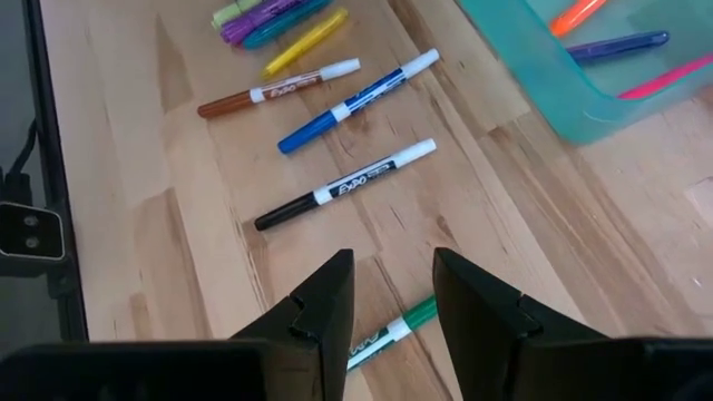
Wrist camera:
How far forward must the end effector still travel before its fingertips come level with the brown marker at 236,101? A rough figure will do. Use a full sentence.
Answer: Moving straight along its axis, the tool tip reaches the level of the brown marker at 236,101 after 199 mm.
Are the gripper fingertips closer than 77 mm to the teal bin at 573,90?
Answer: no
how far to the green marker at 425,312 from the fingertips
A rough figure will do. Use a full sentence.
Answer: The distance from the fingertips to the green marker at 425,312 is 121 mm.
The orange marker at 573,17 is the target. How far do I shift sideways and vertically to align? A rough figure will do. Use a full sentence.
Answer: Relative to where the gripper currently aims, the orange marker at 573,17 lies 135 mm right and 88 mm up.
Does the hand's line of travel pass the blue marker at 390,82 at a distance of 20 mm or less?
Answer: no
How much more must the gripper move forward for its fingers to be level with the blue marker at 390,82? A rough figure will do. Use a full sentence.
Answer: The axial distance from the jaws to the blue marker at 390,82 is 180 mm.
Determine, in the wrist camera frame, whether the TCP must shift up or down to point straight at the brown marker at 236,101. Use a full sentence.
Answer: Pointing the TCP at the brown marker at 236,101 means moving it in the image up.
